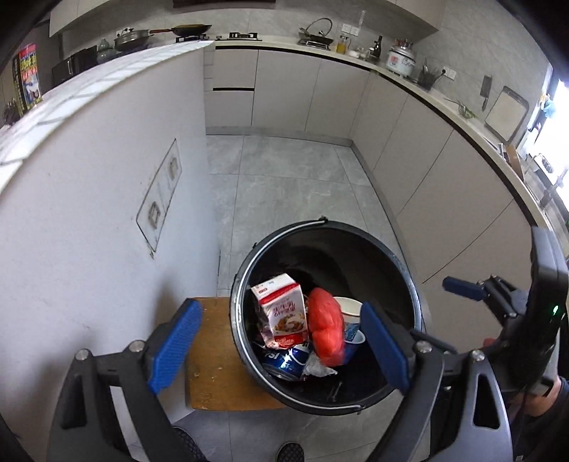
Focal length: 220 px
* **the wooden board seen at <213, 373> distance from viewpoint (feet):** 1.1
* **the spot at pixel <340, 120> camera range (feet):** 4.7
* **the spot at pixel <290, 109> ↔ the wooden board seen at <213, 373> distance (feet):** 5.5
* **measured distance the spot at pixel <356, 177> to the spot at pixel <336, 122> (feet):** 1.5
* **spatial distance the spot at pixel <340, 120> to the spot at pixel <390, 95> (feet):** 1.7
